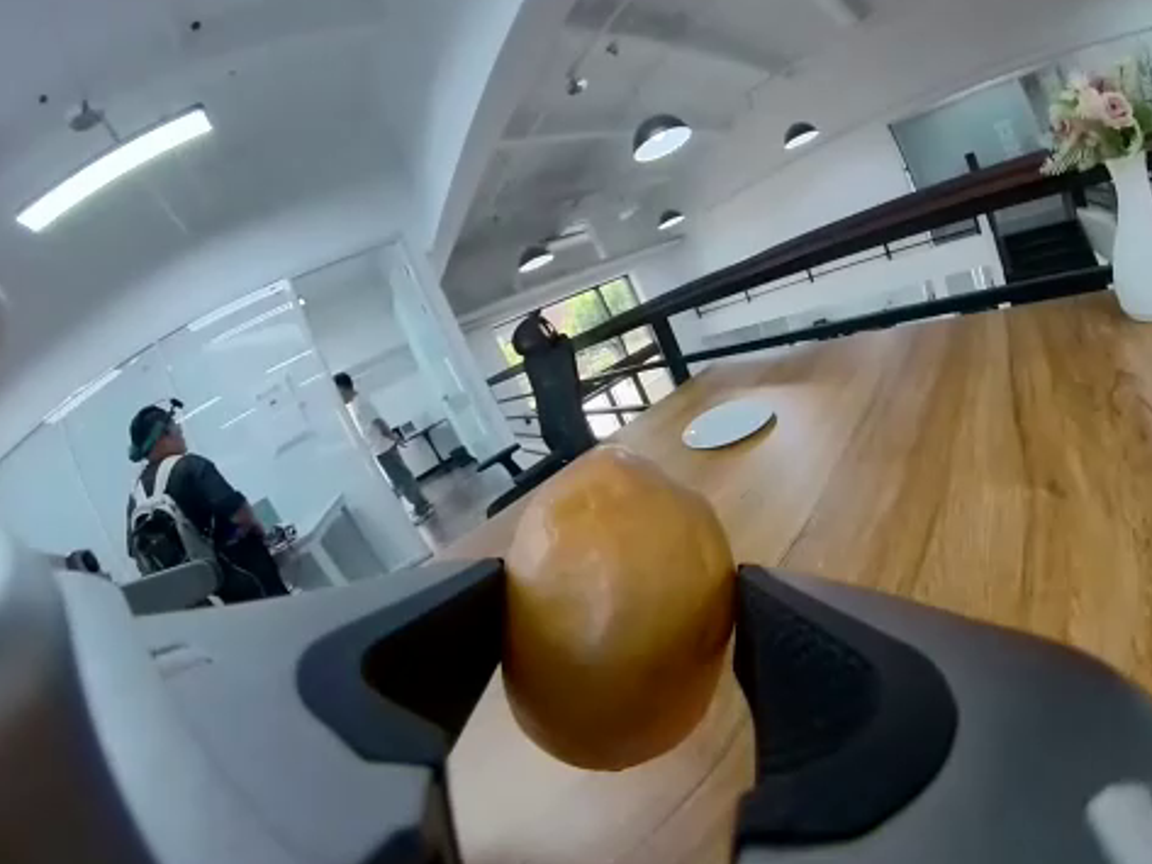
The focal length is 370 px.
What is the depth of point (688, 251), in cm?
718.5
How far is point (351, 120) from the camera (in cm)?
234.8
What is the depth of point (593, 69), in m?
3.20
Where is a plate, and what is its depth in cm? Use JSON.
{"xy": [729, 424], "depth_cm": 58.7}
